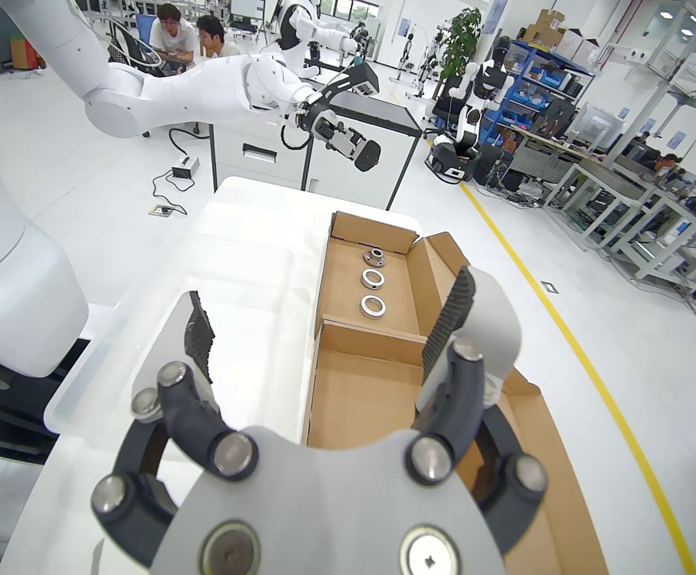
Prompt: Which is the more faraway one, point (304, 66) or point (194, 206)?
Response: point (304, 66)

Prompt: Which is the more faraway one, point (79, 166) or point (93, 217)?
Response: point (79, 166)

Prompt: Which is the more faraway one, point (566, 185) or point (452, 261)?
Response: point (566, 185)

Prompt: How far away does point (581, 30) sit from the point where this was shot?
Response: 363 cm

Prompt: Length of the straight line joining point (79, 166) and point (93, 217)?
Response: 76 cm

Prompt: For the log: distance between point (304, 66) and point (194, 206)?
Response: 171 cm

